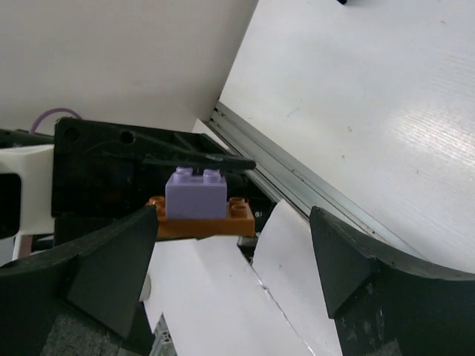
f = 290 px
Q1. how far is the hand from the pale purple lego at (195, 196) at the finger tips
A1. approximately 23 mm

